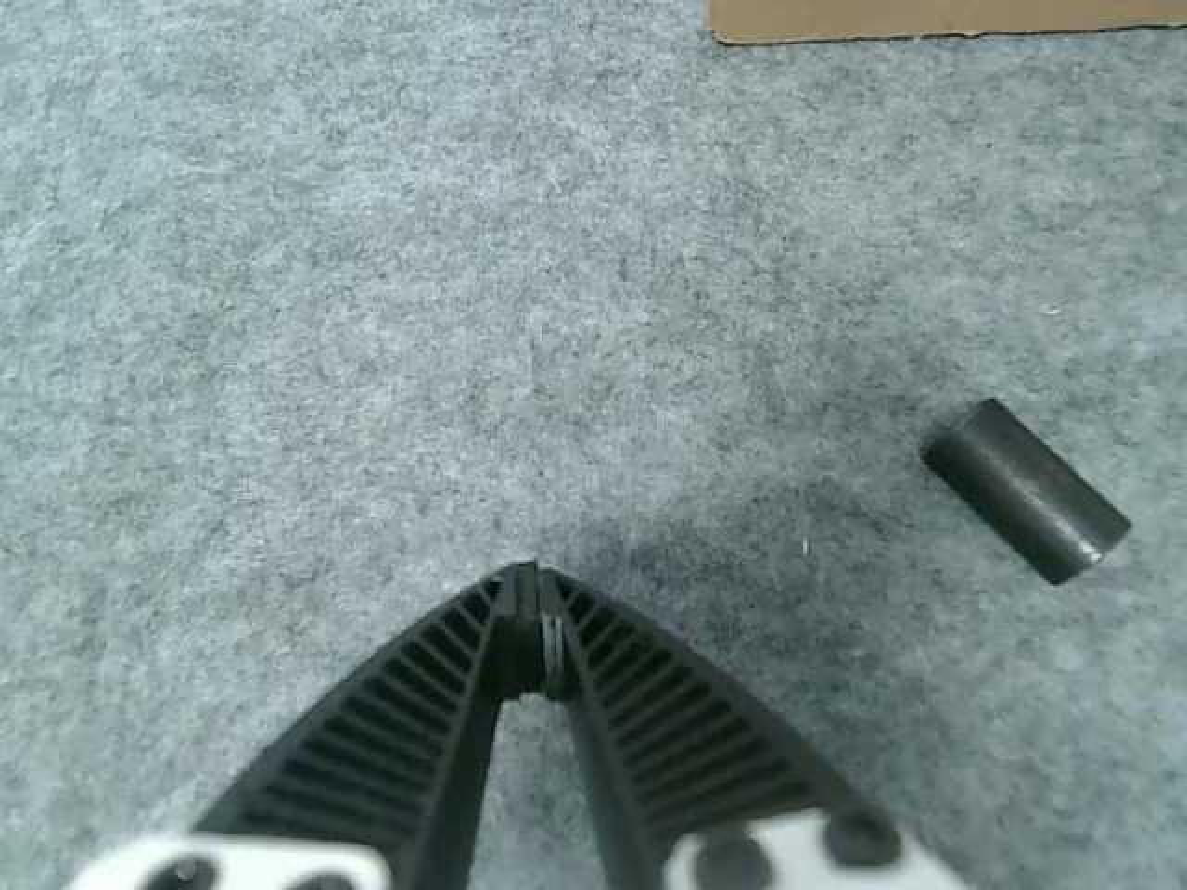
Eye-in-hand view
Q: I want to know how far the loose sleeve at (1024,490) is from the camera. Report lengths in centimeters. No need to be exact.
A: 16 centimeters
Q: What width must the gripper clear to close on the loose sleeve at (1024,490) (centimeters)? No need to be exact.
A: 2 centimeters
